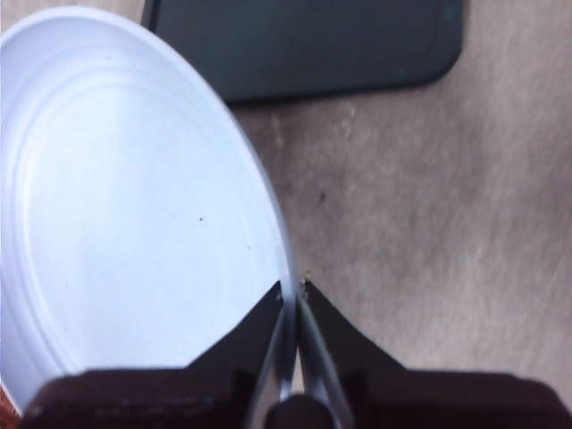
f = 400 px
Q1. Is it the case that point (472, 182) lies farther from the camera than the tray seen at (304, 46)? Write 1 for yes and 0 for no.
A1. 0

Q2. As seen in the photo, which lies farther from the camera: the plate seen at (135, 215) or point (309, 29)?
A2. point (309, 29)

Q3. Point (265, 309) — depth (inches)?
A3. 4.2

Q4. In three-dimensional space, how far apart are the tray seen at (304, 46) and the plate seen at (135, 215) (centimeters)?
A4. 17.5

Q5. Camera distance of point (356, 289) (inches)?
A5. 9.5

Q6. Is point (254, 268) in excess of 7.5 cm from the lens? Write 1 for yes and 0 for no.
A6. 1

